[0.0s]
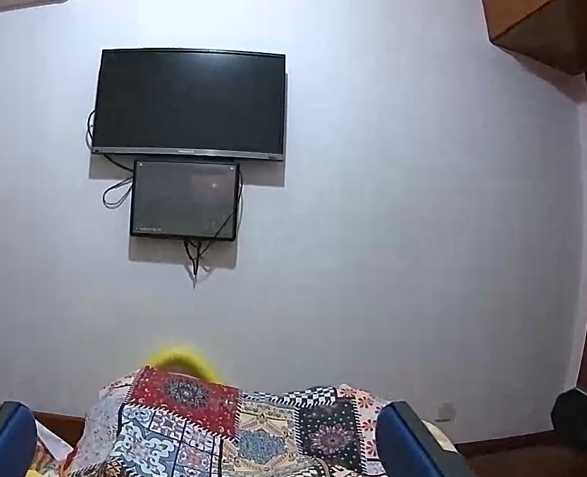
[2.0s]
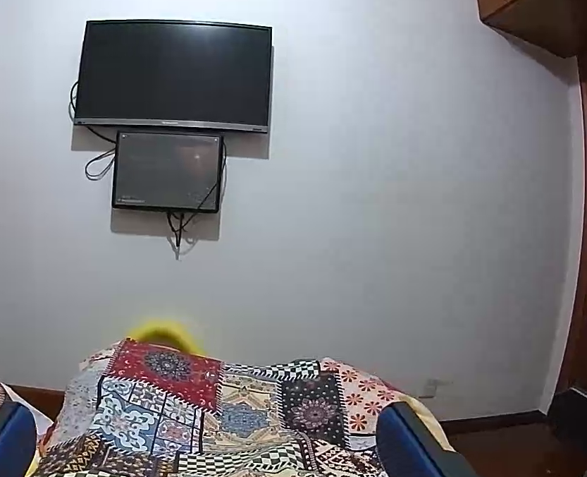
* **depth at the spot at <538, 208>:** 1.98 meters
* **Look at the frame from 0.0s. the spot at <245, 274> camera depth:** 1.66 meters
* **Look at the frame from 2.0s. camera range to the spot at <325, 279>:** 1.74 meters
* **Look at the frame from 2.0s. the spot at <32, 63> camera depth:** 1.42 meters
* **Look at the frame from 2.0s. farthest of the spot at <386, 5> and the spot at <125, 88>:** The spot at <386, 5>
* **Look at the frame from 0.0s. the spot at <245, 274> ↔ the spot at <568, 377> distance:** 1.89 meters
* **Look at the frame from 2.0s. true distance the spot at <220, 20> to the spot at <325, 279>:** 1.13 meters
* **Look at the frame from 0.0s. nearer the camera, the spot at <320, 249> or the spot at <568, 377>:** The spot at <320, 249>
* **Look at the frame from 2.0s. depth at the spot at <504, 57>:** 1.91 meters
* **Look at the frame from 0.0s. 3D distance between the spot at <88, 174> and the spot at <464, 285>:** 1.66 meters
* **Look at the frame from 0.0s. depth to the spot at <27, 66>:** 1.49 meters
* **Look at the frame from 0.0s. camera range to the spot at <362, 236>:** 1.75 meters
